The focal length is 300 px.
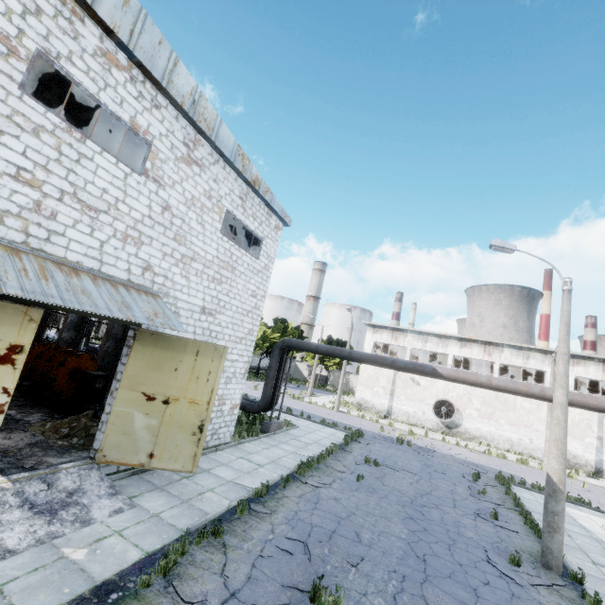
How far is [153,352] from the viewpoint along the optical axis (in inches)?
357

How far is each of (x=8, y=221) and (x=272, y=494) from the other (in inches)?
392

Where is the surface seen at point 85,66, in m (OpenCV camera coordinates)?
(-5.09, -5.53, 7.09)

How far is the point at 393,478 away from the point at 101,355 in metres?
16.9

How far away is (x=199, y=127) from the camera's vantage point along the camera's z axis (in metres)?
9.95

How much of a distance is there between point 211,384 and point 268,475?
4.47 metres

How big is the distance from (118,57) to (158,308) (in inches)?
257

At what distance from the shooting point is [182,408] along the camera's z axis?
29.9 feet

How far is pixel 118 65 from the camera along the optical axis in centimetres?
774

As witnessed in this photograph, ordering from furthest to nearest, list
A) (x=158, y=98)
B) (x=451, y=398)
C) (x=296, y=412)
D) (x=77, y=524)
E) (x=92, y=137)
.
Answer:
(x=451, y=398), (x=296, y=412), (x=92, y=137), (x=158, y=98), (x=77, y=524)

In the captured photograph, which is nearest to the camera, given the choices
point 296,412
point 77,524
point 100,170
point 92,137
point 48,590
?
point 48,590

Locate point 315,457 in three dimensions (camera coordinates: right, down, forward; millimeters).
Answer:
(595, 7201, 14094)

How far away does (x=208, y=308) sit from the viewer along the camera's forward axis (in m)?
11.7

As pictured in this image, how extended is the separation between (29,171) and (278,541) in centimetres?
1004

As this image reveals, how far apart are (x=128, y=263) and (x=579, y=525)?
20.5 m

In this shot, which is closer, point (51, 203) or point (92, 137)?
point (51, 203)

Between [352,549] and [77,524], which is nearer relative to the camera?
[77,524]

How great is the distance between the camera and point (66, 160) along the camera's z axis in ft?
22.9

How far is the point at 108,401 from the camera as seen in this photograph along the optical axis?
878 cm

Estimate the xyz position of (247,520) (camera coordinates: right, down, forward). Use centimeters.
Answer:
(-146, 574, 796)

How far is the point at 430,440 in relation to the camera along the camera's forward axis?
2531 cm

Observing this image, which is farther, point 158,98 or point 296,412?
point 296,412

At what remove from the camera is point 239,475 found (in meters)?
10.6
